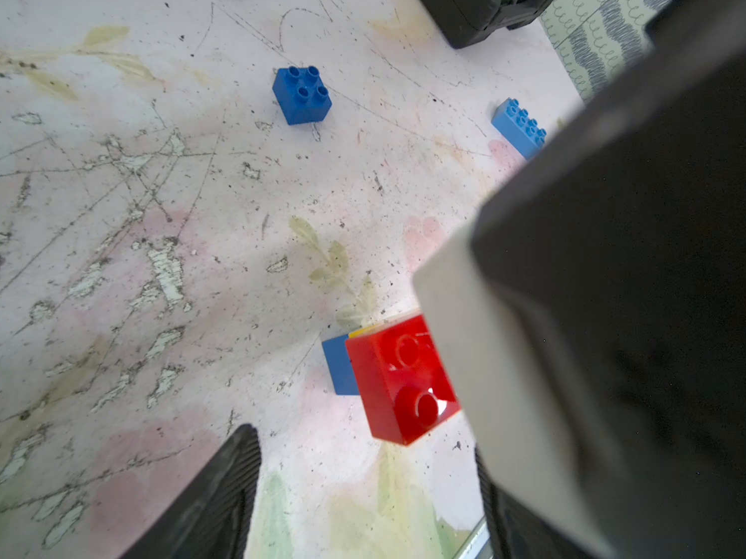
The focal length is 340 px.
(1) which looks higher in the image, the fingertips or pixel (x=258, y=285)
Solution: pixel (x=258, y=285)
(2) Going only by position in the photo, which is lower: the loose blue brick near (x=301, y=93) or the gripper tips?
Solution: the gripper tips
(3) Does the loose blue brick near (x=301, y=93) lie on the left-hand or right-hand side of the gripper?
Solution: left
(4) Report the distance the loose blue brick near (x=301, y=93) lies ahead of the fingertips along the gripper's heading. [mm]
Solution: 202 millimeters
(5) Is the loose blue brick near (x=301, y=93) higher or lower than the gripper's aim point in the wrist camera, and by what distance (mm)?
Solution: up 73 millimeters
